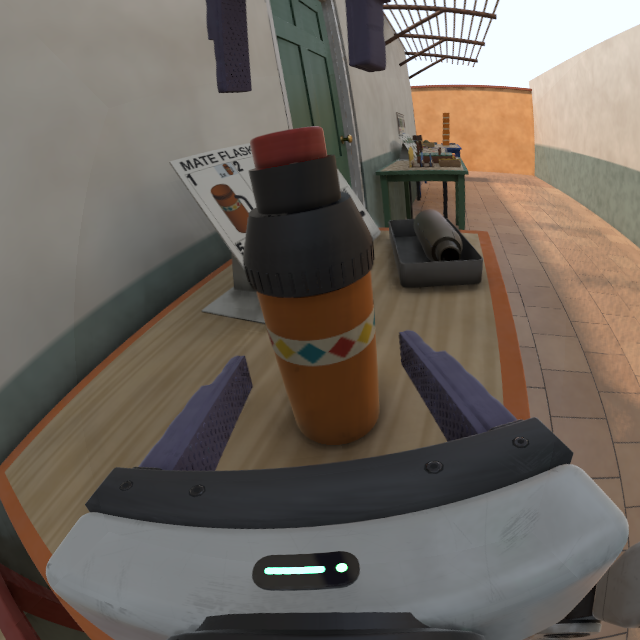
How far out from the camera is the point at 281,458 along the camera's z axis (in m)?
0.265

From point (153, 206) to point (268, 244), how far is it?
0.514 metres

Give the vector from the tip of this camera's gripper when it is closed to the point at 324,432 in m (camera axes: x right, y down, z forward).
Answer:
(0.001, 0.070, 0.053)

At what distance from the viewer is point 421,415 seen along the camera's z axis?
281 millimetres

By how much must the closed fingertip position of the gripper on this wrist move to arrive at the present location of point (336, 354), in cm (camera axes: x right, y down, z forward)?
(0.9, -0.4, 0.5)

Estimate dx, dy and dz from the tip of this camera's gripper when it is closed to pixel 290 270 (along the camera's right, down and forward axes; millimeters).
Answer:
(-19, -55, -31)

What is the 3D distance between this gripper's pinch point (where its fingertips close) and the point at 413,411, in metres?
0.135

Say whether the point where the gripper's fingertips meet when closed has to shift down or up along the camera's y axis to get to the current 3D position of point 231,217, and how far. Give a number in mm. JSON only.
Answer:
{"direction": "up", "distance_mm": 178}

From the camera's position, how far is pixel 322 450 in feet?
0.875

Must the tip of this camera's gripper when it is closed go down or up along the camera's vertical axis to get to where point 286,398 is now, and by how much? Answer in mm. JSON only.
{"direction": "down", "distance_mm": 58}

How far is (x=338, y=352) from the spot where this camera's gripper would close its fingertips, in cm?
1.2

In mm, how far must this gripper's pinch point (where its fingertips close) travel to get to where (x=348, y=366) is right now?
24

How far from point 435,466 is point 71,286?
1.844ft

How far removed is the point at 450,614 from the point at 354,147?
6.654 ft

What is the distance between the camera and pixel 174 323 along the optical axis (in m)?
0.519

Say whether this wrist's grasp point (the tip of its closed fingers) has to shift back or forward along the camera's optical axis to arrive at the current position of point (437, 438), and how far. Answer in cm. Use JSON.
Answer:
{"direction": "forward", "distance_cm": 4.8}

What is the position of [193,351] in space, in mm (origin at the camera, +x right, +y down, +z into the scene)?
(-187, 46, 434)

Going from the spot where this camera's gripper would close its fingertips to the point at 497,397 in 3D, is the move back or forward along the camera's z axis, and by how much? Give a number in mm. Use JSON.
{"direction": "forward", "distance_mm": 70}

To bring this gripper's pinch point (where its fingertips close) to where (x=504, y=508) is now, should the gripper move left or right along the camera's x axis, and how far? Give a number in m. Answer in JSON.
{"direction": "right", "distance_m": 0.033}

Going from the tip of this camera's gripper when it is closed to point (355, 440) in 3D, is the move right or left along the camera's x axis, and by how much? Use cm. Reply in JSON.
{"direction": "right", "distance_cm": 3.0}
